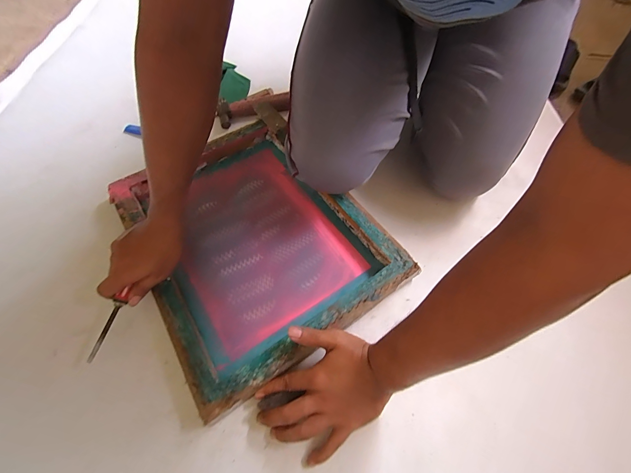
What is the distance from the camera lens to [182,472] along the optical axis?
35.3cm

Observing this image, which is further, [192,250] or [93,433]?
[192,250]

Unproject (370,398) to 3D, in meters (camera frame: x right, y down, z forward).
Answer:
(0.067, 0.196, 0.361)

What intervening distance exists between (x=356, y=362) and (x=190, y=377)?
21.0 centimetres

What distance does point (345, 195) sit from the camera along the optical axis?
1.728 feet

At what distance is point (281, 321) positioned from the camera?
44.7cm

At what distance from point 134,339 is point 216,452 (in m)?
0.197

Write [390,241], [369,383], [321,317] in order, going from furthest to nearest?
[390,241] → [321,317] → [369,383]

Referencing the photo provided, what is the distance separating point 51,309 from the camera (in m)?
0.472

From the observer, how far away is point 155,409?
39.2 cm

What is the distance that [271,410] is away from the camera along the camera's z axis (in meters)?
0.364

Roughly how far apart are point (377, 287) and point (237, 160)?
1.284 feet

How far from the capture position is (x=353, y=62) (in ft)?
1.342

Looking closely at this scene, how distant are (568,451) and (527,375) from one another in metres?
0.090

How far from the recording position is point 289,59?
85.8 centimetres

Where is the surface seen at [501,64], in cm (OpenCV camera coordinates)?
(26.7, -24.8, 42.8)

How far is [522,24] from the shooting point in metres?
0.409

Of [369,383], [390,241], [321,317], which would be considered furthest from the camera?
[390,241]

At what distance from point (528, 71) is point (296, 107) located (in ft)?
1.112

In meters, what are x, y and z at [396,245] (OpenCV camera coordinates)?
(0.131, 0.014, 0.479)

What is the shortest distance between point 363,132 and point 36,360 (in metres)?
0.567

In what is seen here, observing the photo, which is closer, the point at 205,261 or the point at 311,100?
the point at 311,100

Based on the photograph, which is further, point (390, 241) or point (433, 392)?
point (390, 241)
